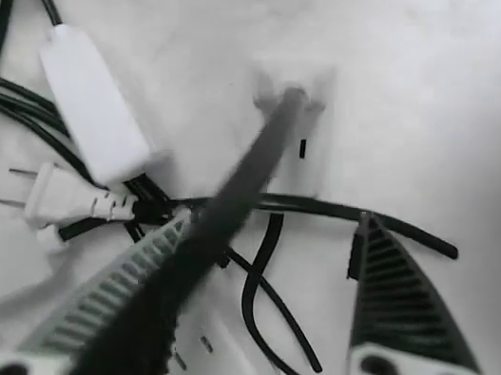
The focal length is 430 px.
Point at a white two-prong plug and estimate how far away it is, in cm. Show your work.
Position in the image: (62, 198)
Opposite edges: (59, 226), (77, 174)
Apparent size = √((77 − 59)² + (226 − 174)²) = 55 px
Physical size ≈ 2.2 cm
Depth = focal length × physical size / apparent size = 430 × 2.2 / 55 = 17.2 cm
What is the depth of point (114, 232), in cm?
17.7
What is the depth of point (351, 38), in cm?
15.3
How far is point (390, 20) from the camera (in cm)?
15.0
